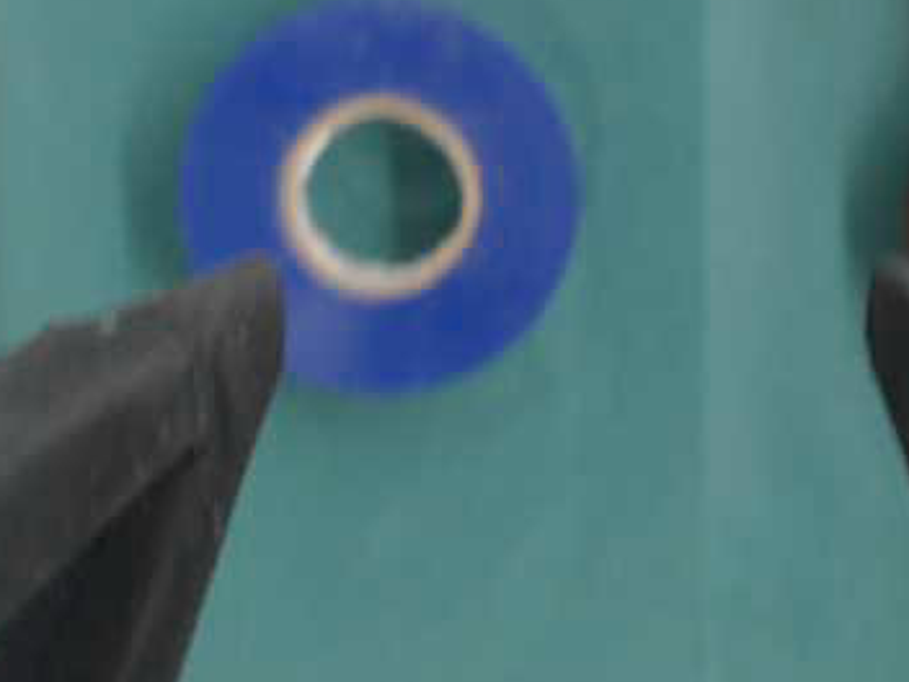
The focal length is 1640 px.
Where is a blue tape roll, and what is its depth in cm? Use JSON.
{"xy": [370, 326], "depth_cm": 31.1}
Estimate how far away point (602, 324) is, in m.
0.331
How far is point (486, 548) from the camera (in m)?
0.334
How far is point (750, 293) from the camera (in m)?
0.332
